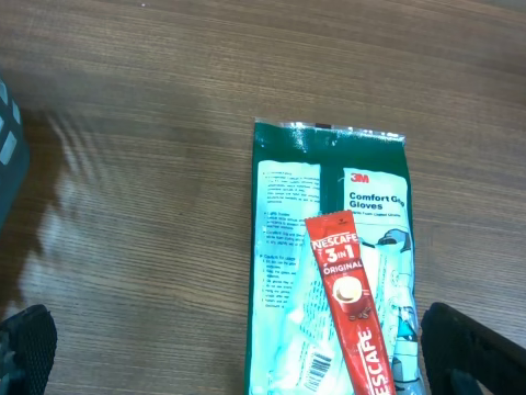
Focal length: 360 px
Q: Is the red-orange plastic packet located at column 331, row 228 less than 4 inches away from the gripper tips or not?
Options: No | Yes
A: No
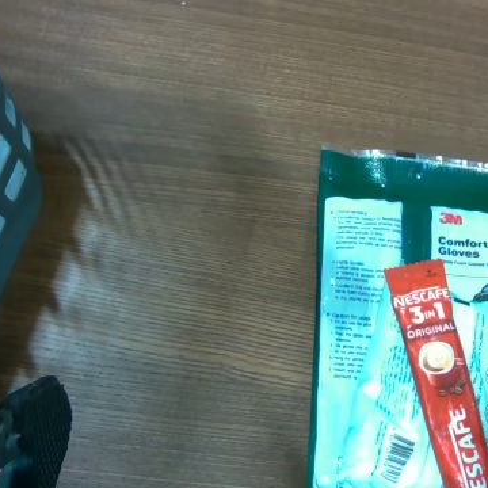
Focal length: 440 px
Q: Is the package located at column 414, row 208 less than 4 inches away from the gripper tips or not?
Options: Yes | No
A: No
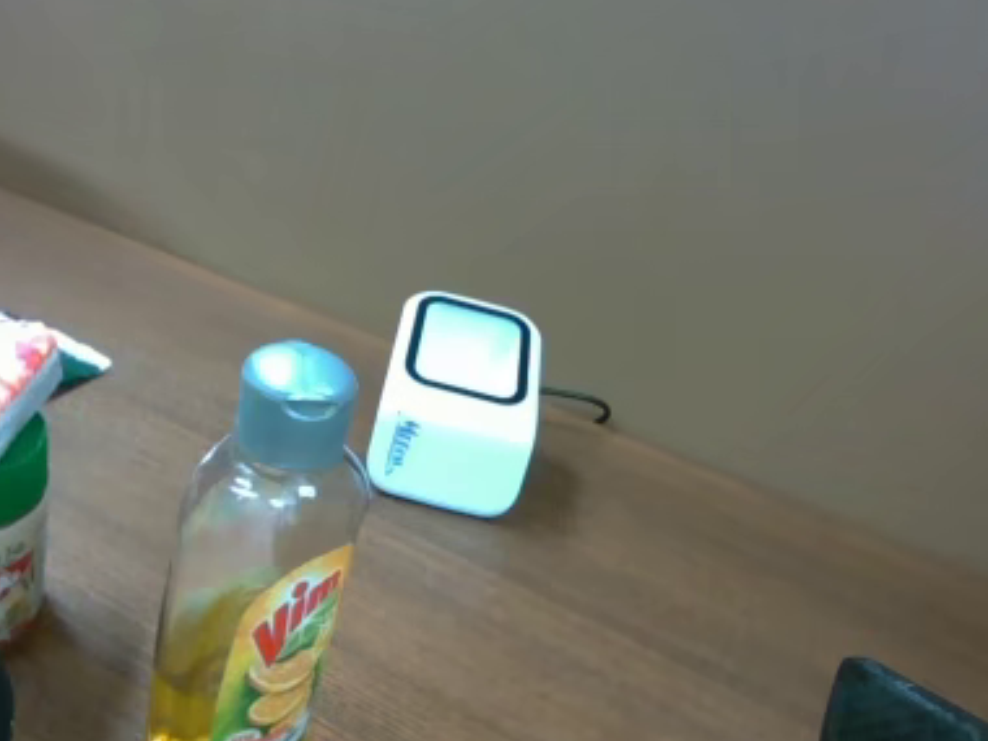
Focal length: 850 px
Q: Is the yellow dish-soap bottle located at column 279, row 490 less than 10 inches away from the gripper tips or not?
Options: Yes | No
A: Yes
